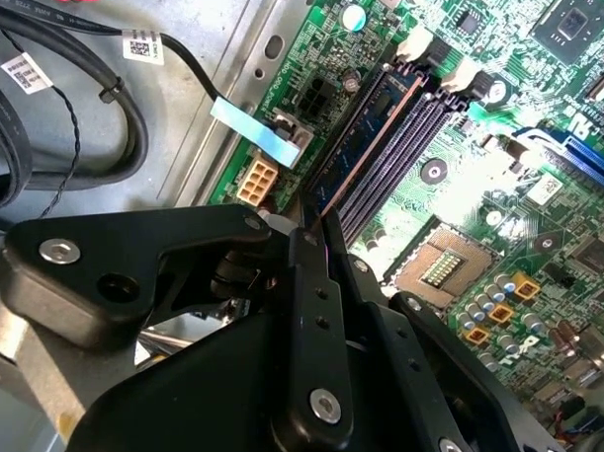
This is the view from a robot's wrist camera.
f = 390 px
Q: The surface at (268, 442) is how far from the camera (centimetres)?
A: 6 cm.
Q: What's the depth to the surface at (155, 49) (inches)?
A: 5 in.
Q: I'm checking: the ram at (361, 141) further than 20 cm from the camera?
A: No.
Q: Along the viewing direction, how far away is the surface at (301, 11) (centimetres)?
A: 15 cm.
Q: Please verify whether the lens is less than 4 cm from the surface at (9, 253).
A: No.
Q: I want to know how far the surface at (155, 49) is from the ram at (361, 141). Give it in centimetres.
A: 8 cm.
